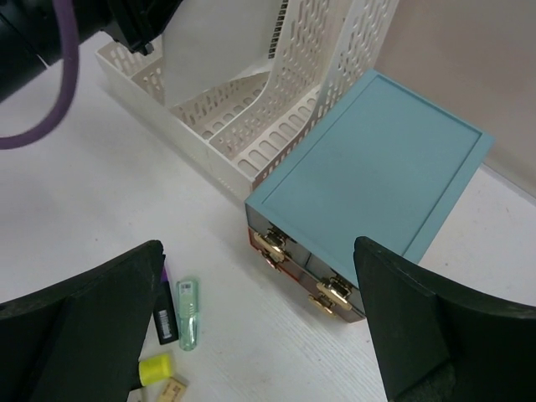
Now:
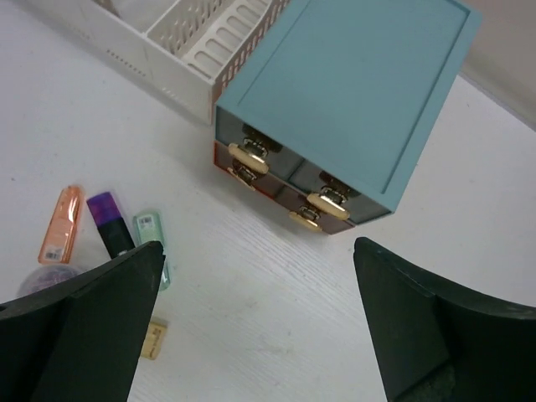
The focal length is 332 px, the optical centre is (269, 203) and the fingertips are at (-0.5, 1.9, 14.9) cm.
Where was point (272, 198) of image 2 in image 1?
[297, 281]
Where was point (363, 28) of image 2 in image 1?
[379, 144]
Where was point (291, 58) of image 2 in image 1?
[311, 167]
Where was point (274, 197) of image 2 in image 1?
[298, 280]
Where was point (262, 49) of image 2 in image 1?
[289, 160]
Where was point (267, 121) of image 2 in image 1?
[284, 218]
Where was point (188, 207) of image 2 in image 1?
[223, 279]
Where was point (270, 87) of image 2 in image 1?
[291, 191]
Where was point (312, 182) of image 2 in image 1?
[323, 272]
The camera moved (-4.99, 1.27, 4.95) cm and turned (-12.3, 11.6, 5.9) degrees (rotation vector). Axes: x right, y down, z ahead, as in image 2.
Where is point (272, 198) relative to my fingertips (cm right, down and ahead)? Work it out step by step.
Match in image 1: (297, 281)
Lens distortion: small
Corrected for the turn = (297, 281) rotated by (12.3, -11.6, -5.9) degrees = (234, 209)
Shift in x = 234 - 272 = -38 px
Pixels from centre = 234 - 269 = -35 px
Depth = (focal length * move right - pixels from centre * move ahead) / shift = (332 * (-4.99) - (-35) * 4.95) / (-38) = (-1656.68 - (-173.25)) / (-38) = -1483.43 / (-38) = 39.0 cm
Right of the camera = (x - centre x) * depth / focal length = (272 - 269) * 39.0 / 332 = 0.4 cm
Down from the camera = (y - centre y) * depth / focal length = (198 - 203) * 39.0 / 332 = -0.6 cm
From the fingertips = (right, down, depth) - fingertips = (0.4, -0.6, 39.0) - (-0.5, 1.9, 14.9) = (0.9, -2.5, 24.1) cm
Is that point where the fingertips would close? no
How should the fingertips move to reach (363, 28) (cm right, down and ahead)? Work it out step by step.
Match in image 1: (379, 144)
Lens distortion: small
Corrected for the turn = (379, 144) rotated by (12.3, -11.6, -5.9) degrees = (302, 63)
Shift in x = 302 - 363 = -61 px
Pixels from centre = 302 - 269 = 33 px
Depth = (focal length * move right - pixels from centre * move ahead) / shift = (332 * (-4.99) - 33 * 4.95) / (-61) = (-1656.68 - 163.35) / (-61) = -1820.03 / (-61) = 29.8 cm
Right of the camera ~ 8.6 cm
Down from the camera ~ -15.9 cm
From the fingertips = (right, down, depth) - fingertips = (8.6, -15.9, 29.8) - (-0.5, 1.9, 14.9) = (9.1, -17.8, 14.9) cm
Is that point where the fingertips would close? no
